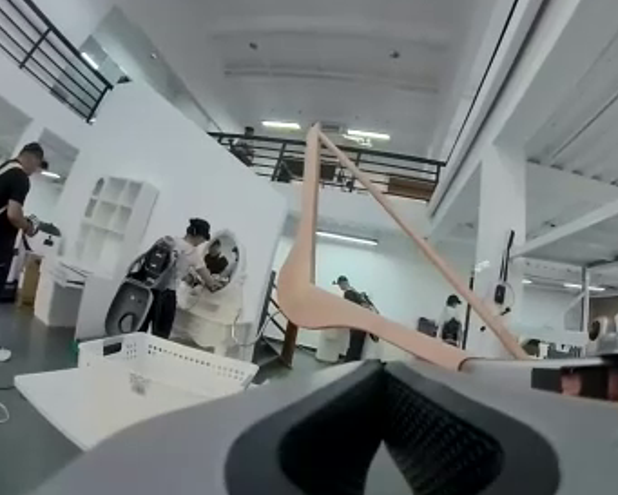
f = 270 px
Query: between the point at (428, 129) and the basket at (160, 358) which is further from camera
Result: The point at (428, 129)
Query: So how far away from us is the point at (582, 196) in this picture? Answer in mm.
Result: 1782mm
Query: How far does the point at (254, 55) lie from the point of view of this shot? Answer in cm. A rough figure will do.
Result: 509cm
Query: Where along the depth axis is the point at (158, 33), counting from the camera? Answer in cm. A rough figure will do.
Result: 415cm
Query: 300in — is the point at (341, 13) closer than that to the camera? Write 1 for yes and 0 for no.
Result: 1
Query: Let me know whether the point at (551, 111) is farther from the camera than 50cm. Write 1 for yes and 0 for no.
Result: 1
